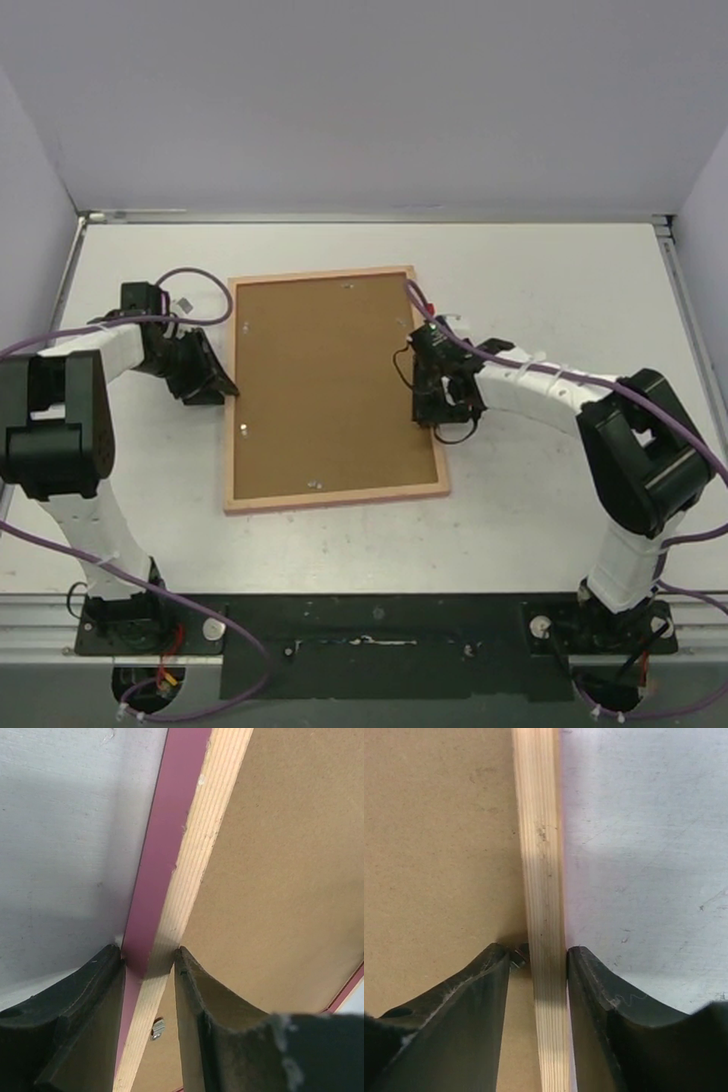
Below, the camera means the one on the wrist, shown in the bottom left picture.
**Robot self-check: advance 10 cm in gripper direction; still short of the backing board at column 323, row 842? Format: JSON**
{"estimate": false}

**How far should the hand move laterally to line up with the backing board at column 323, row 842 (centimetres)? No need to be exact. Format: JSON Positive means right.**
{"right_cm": 9}

